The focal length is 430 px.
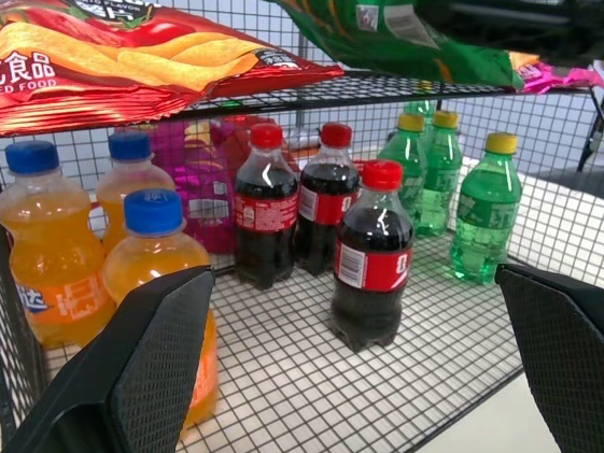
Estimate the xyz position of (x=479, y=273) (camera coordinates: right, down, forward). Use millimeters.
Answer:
(190, 51, 441)

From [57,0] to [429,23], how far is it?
167mm

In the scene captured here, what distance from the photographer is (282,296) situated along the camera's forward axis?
0.413 m

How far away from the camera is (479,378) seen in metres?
0.325

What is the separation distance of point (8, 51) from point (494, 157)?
1.266 ft

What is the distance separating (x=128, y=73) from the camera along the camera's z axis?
0.529ft

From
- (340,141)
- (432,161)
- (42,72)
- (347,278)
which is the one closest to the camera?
(42,72)

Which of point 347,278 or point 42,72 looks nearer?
point 42,72

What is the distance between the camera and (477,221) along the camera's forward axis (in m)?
0.414

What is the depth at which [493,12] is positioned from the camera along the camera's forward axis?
18.4 cm

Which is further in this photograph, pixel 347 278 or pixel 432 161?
pixel 432 161

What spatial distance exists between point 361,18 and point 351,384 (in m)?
0.248

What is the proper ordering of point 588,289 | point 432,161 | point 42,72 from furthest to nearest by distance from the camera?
point 432,161, point 42,72, point 588,289

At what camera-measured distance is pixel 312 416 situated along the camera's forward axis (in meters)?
0.290

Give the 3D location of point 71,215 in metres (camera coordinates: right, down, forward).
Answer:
(-0.158, -0.007, 0.295)

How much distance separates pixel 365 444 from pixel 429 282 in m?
0.218

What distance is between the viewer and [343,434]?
278 mm

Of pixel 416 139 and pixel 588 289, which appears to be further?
pixel 416 139

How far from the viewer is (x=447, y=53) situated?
0.739 feet

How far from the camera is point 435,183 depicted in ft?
1.614

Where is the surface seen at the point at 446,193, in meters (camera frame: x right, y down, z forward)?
(0.173, -0.040, 0.498)

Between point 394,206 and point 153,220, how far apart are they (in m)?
0.175

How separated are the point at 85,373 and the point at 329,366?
11.48 inches
